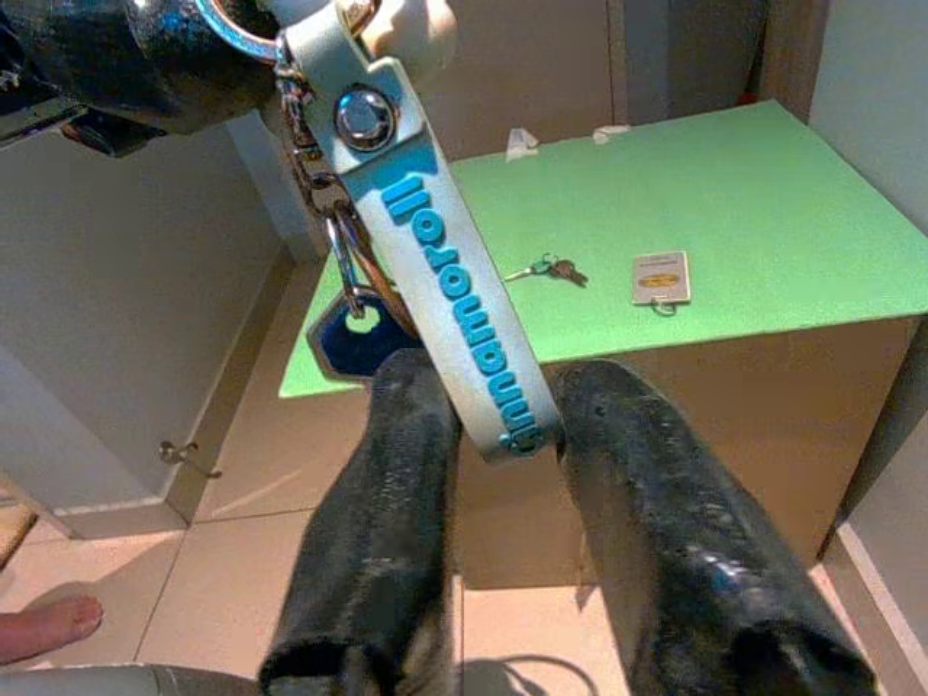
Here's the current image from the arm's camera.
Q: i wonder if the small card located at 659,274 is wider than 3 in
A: no
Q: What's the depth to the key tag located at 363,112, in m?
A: 0.08 m
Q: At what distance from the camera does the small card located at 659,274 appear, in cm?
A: 55 cm
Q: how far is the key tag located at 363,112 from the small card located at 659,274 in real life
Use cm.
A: 51 cm
